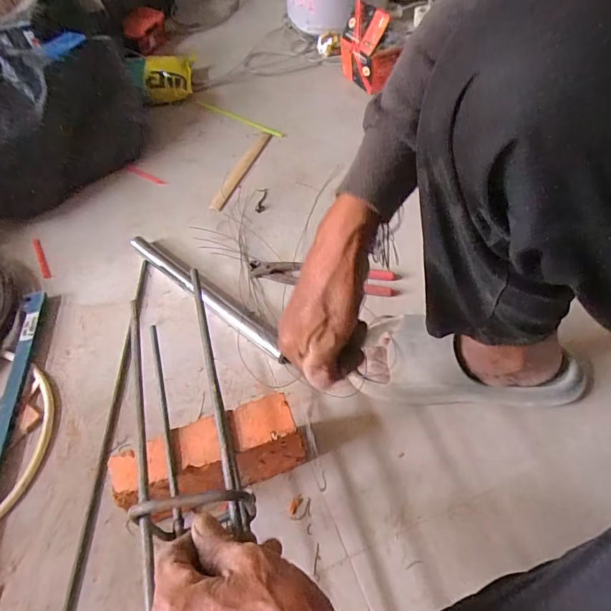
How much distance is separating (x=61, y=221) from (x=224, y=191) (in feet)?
0.997

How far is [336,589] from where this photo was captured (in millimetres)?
454

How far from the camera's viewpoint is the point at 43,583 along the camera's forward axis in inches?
18.91

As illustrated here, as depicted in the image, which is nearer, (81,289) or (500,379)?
(500,379)

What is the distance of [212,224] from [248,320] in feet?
0.698

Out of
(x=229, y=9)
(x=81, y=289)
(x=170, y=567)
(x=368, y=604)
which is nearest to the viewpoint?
(x=170, y=567)

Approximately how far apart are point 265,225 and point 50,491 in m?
0.484

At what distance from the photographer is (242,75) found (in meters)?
1.055

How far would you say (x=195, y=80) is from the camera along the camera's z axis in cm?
103.1

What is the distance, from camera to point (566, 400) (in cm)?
52.0

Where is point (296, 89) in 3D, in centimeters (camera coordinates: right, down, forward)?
(-2.0, -49.4, 102.5)

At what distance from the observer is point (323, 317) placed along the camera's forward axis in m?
0.325

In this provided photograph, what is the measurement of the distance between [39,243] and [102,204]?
0.131 metres

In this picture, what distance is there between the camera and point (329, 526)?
0.486 metres

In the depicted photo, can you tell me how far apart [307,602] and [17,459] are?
1.595 feet

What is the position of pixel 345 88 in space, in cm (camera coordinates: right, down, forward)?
(9.0, -49.4, 101.9)

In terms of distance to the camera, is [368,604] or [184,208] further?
[184,208]

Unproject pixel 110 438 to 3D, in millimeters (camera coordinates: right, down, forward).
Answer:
(-248, 169, 570)

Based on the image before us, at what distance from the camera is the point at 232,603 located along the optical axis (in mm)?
226

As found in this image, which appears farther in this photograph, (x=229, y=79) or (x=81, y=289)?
(x=229, y=79)

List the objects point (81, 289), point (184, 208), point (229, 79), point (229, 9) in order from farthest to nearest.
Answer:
point (229, 9) → point (229, 79) → point (184, 208) → point (81, 289)

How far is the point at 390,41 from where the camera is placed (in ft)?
2.945

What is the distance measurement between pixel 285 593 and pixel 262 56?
1163mm
